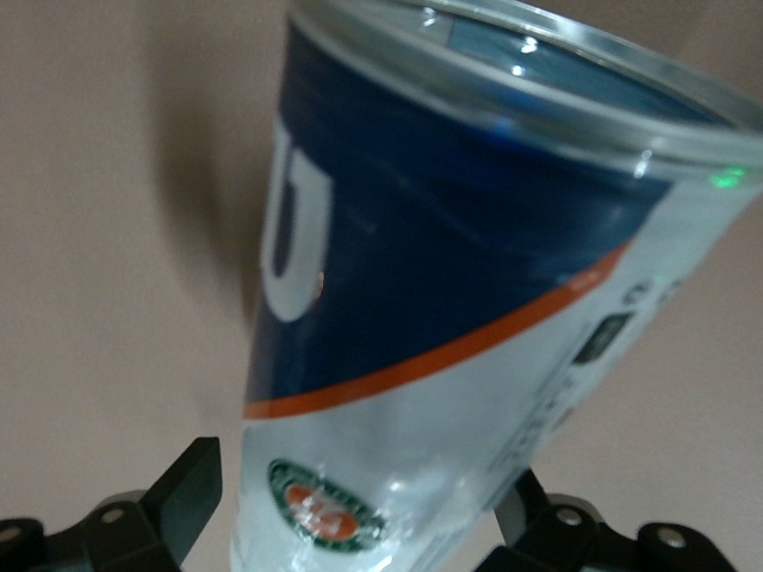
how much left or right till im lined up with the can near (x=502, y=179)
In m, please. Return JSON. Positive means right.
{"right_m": 0.036}
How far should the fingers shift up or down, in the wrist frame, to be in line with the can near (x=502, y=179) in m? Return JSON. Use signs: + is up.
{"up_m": 0.092}
